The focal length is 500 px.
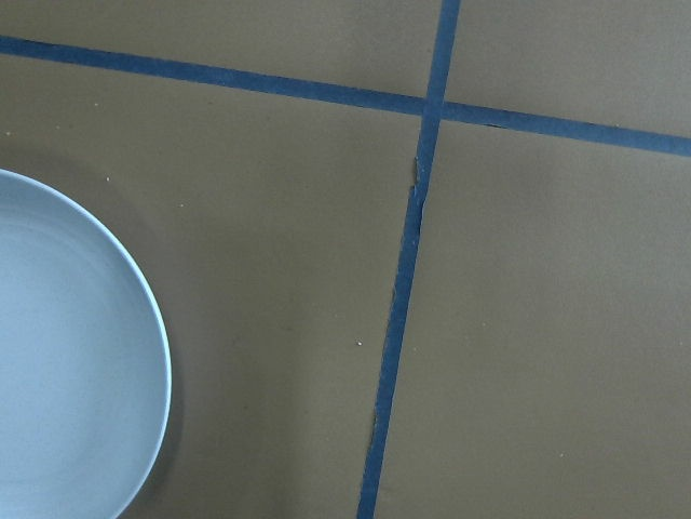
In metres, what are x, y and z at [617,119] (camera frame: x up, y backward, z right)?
(0.078, -0.283, 0.153)

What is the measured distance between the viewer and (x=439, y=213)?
289mm

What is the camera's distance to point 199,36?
0.285 metres

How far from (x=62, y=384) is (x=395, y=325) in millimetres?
199

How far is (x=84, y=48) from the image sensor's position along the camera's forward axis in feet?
0.941

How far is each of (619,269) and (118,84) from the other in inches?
12.14

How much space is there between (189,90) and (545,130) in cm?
20.5

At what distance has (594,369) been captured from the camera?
0.293 m

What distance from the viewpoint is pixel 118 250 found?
271 millimetres

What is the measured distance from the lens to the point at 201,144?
28.9 centimetres

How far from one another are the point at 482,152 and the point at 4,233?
0.278 meters

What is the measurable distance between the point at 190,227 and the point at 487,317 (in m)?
0.182

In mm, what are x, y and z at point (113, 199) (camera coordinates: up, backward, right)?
(34, -293, -137)

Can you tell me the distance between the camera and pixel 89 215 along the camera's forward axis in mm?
268

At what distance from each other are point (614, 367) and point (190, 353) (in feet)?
0.823

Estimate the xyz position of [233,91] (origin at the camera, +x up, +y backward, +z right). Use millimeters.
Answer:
(95, -286, -65)

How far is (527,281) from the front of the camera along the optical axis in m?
0.290

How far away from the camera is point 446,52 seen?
0.926 ft
